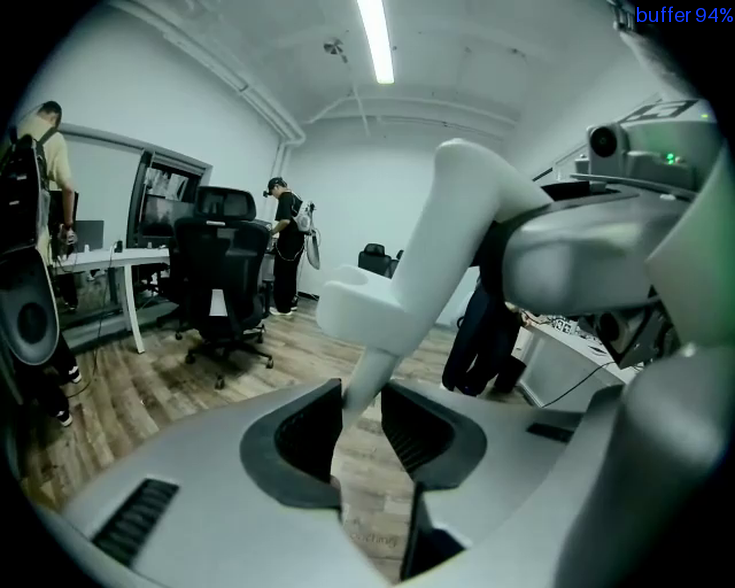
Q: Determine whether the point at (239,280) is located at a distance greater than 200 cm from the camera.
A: Nope
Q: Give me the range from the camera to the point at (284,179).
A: 271 cm
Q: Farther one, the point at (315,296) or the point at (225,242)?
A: The point at (315,296)
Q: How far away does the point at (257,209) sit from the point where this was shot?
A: 237 cm
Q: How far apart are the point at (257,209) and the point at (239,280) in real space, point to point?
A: 228 cm
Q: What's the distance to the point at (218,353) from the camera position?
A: 111 cm
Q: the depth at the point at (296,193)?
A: 273 cm
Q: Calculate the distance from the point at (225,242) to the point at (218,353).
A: 97 cm
